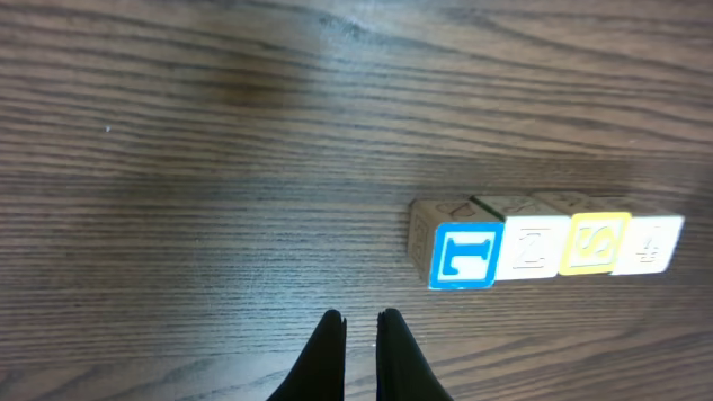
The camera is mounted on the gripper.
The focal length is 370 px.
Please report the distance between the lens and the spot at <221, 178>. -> 15.1 cm.
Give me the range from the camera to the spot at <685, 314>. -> 23.1 cm.
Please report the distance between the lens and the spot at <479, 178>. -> 17.3 cm.
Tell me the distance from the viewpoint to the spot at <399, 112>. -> 15.6 cm.
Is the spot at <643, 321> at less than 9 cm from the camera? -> No.
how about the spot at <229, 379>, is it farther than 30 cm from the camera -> No.
